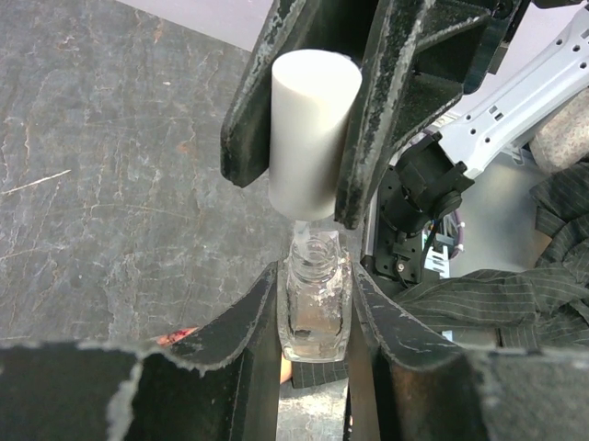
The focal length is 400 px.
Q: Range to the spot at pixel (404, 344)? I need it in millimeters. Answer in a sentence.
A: The z-distance from the camera to the spot at pixel (404, 344) is 76 millimeters.
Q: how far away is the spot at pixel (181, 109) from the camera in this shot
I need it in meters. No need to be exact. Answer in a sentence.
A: The camera sees the spot at pixel (181, 109) at a depth of 0.58 meters.
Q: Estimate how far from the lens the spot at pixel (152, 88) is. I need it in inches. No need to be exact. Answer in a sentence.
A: Seen from the camera, the spot at pixel (152, 88) lies at a depth of 23 inches.
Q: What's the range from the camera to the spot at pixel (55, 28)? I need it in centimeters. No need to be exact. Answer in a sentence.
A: From the lens, the spot at pixel (55, 28) is about 59 centimeters away.
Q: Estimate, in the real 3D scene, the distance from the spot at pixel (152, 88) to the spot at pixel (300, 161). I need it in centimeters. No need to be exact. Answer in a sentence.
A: The actual distance between the spot at pixel (152, 88) and the spot at pixel (300, 161) is close to 58 centimeters.
